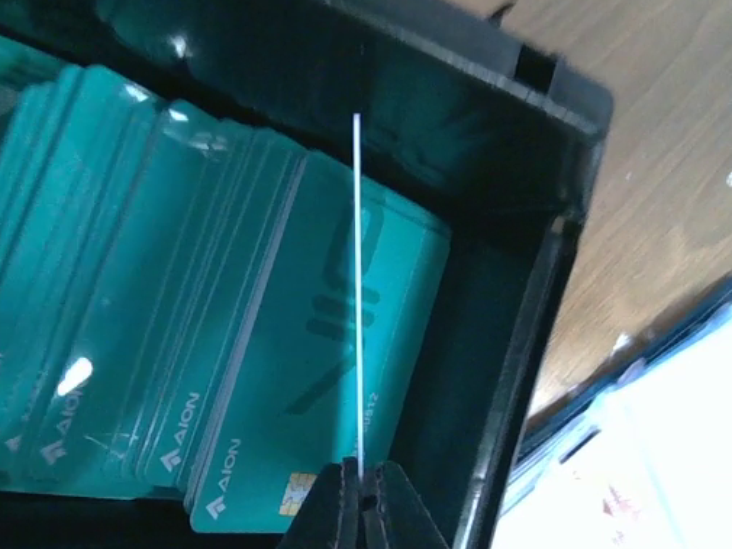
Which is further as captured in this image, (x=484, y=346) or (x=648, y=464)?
(x=648, y=464)

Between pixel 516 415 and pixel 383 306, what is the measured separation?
43 millimetres

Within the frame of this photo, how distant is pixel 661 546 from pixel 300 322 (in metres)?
0.156

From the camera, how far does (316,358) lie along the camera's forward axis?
0.455 ft

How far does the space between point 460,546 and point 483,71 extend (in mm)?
103

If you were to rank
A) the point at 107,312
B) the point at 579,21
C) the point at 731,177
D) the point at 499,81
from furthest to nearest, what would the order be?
the point at 731,177 > the point at 579,21 > the point at 107,312 > the point at 499,81

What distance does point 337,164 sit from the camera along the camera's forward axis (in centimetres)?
13.9

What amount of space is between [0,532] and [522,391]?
0.393 feet

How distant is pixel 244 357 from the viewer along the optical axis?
0.128m

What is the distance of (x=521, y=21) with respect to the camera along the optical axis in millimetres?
183

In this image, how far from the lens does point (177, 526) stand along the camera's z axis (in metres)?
0.131

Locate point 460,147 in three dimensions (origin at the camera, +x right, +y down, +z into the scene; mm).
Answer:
(19, -26, 117)

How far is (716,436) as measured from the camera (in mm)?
202

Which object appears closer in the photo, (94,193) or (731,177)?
(94,193)

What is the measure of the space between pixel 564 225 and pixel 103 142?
106 mm

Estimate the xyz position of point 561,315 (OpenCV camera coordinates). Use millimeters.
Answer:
(65, 14, 190)

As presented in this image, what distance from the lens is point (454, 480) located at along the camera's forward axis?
136mm

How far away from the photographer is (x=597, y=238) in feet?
0.640

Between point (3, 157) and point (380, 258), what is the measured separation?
87 millimetres

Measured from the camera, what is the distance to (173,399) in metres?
0.126

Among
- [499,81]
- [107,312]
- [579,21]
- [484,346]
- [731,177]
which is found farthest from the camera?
[731,177]

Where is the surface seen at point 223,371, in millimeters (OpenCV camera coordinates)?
(-33, 22, 130)

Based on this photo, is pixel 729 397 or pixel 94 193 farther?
pixel 729 397
